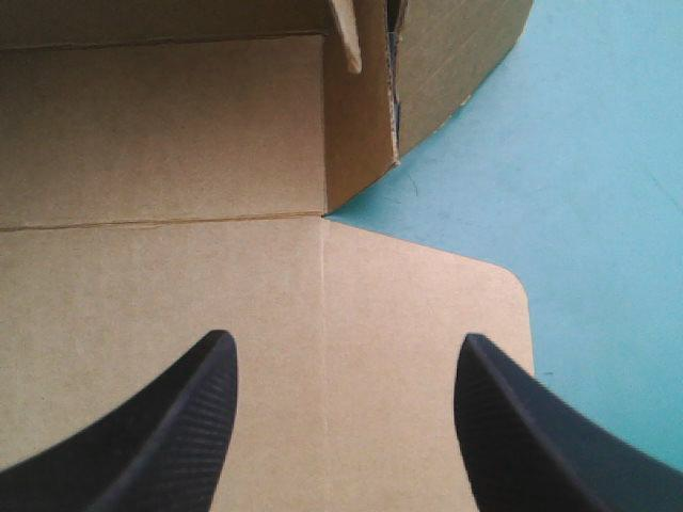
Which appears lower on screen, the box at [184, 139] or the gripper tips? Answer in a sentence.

The gripper tips are lower in the picture.

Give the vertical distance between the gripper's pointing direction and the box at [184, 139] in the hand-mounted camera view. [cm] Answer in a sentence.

The box is 2 cm up.

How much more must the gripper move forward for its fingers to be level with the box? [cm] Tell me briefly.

17 cm in the pointing direction.

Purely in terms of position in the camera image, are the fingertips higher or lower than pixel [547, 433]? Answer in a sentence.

In the camera image, the fingertips appear higher than pixel [547, 433].

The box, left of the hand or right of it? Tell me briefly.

Hmm, left.

